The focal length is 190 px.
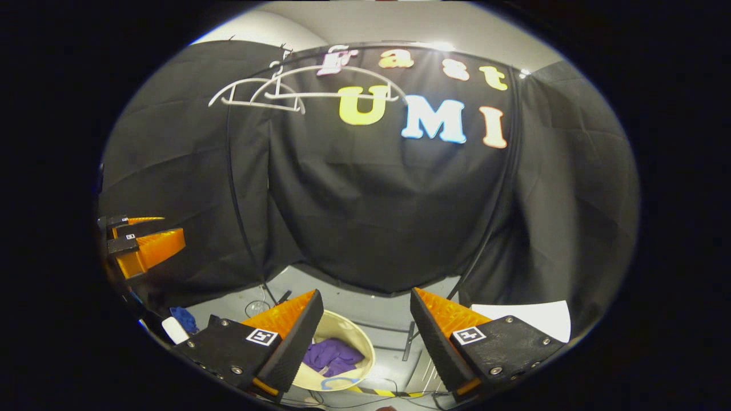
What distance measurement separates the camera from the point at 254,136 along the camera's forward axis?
87.8 centimetres

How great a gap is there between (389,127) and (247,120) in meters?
0.845

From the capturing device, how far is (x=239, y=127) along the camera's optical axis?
76.2 centimetres

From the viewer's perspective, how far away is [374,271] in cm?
117.1

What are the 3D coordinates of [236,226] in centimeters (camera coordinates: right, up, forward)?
(-76.3, -11.3, 86.7)

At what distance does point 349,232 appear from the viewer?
1.076 metres

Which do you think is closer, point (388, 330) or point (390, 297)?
point (388, 330)

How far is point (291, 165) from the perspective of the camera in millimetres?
1024

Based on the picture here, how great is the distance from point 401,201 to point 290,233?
830 mm

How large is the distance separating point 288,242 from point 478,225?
133.1 cm

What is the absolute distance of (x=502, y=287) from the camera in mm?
780

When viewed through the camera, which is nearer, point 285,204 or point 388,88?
point 388,88

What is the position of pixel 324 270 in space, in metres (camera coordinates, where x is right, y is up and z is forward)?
(-0.311, -0.510, 1.256)

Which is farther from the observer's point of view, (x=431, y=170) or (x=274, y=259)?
(x=274, y=259)

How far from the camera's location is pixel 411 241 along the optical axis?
104.9 cm

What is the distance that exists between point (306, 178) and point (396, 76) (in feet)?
2.936

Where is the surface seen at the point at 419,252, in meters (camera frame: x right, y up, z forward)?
(0.331, -0.305, 1.089)

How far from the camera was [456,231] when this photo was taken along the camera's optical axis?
40.38 inches

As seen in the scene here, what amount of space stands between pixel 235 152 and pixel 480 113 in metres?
1.412

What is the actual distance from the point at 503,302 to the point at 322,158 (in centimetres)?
147.7

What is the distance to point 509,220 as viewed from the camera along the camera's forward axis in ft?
2.791
